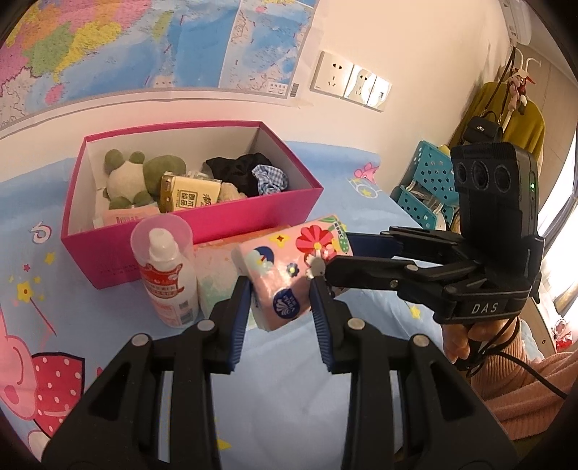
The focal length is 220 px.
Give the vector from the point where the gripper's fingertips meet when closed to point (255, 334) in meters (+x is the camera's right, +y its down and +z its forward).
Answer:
(-0.025, 0.074, 0.078)

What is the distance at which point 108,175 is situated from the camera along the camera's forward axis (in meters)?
0.25

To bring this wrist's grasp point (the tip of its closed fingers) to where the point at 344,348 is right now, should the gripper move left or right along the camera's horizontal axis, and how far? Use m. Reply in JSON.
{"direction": "right", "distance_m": 0.023}

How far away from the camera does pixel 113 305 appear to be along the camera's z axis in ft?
0.58

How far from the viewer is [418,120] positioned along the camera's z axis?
0.59m

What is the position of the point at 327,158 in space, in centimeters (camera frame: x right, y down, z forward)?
(11.1, -16.0, 49.4)

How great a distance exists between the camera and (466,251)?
121mm

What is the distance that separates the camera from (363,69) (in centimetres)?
37.4

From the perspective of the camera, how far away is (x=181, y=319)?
17.5cm

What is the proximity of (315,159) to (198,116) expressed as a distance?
0.27 metres

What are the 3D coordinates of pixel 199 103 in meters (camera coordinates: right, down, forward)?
(-0.129, -0.200, 0.301)

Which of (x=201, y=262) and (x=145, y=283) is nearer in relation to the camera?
(x=145, y=283)

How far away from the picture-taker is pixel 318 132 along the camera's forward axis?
0.46m

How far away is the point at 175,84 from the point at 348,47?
13.28 inches

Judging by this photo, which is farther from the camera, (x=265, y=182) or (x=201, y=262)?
(x=265, y=182)

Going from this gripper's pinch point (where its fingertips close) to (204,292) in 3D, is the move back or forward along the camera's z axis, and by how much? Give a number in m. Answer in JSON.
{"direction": "forward", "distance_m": 0.041}

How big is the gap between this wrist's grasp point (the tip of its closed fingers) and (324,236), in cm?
4.1

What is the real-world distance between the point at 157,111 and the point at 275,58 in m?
0.21

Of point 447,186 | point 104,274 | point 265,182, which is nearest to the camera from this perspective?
point 104,274

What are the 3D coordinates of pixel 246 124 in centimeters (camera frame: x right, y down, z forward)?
(-5.4, -16.6, 33.1)

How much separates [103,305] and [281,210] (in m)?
0.23

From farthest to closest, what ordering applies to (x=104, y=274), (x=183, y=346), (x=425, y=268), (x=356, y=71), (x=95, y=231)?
(x=356, y=71)
(x=104, y=274)
(x=95, y=231)
(x=425, y=268)
(x=183, y=346)

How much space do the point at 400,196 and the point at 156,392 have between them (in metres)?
0.99

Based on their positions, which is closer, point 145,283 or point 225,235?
point 145,283

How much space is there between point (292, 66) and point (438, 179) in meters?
0.69

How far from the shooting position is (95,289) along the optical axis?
178 mm

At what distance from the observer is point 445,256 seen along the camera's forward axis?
142mm
